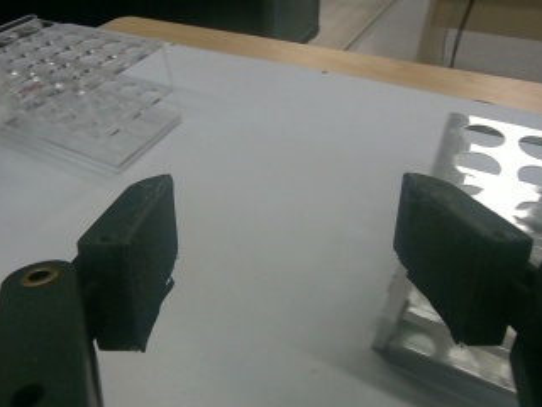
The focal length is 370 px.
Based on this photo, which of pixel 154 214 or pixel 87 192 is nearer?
pixel 154 214

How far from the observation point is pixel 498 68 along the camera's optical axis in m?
1.801

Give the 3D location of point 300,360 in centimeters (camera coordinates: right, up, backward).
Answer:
(1.4, -7.5, -17.6)

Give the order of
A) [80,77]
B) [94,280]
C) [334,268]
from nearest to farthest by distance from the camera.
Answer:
[94,280] < [334,268] < [80,77]

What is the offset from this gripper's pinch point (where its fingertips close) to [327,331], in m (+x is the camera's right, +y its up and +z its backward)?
(0.023, -0.058, -0.074)

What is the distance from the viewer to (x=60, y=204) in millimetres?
259

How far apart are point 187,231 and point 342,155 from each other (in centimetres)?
13.2

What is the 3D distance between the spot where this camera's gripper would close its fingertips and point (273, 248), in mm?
114

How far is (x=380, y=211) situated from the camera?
24.2 cm

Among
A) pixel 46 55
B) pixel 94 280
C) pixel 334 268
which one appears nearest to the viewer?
pixel 94 280

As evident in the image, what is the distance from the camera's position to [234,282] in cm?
20.8

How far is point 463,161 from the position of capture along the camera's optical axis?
0.162 m

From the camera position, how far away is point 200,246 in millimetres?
227

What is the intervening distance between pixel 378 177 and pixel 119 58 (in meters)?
0.203

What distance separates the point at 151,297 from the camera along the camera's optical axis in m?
0.081

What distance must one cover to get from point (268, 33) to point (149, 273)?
1.589m

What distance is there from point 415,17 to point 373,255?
2.531 m

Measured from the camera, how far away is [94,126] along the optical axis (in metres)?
0.255

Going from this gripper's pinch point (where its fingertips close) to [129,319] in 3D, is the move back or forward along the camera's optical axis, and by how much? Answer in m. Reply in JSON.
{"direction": "back", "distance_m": 0.040}

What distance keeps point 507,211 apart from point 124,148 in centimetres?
26.4

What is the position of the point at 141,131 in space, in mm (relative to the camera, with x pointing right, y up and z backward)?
(-110, 61, -310)

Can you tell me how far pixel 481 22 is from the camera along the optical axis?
122.8cm

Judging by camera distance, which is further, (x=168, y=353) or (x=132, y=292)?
(x=168, y=353)

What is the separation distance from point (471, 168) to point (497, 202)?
0.020 metres

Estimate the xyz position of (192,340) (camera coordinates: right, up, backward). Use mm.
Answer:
(-40, -69, -185)

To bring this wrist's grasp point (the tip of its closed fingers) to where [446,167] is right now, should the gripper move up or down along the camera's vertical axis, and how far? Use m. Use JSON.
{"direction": "up", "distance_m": 0.022}

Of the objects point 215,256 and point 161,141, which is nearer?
point 215,256
